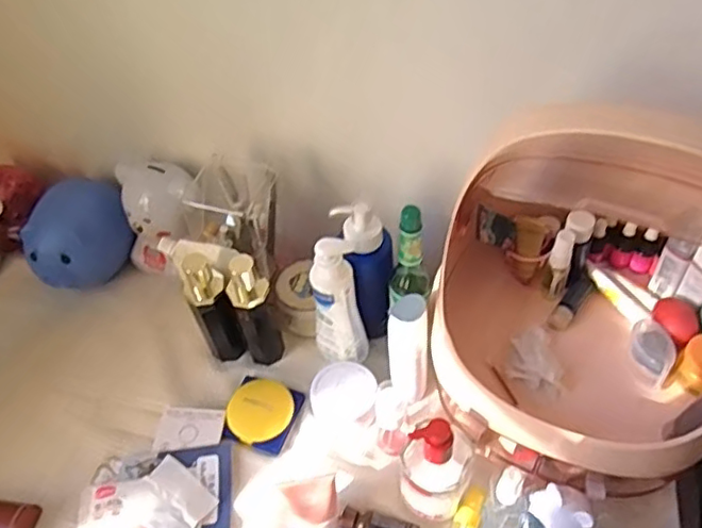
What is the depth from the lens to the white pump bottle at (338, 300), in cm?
72.8
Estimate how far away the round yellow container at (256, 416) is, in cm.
76.2
